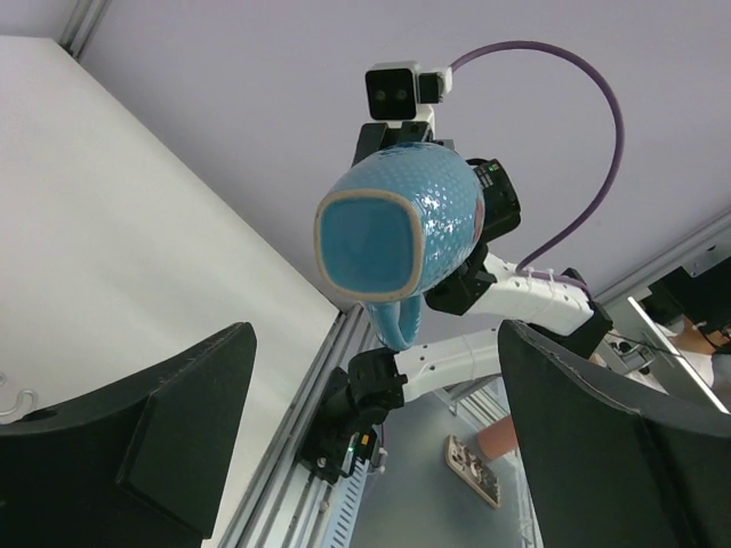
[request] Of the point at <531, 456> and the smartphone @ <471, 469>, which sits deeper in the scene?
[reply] smartphone @ <471, 469>
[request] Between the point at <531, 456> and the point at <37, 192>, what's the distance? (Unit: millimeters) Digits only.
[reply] 662
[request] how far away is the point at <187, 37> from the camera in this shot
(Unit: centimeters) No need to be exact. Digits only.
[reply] 78
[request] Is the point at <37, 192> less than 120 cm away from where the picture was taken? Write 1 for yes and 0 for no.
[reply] 1
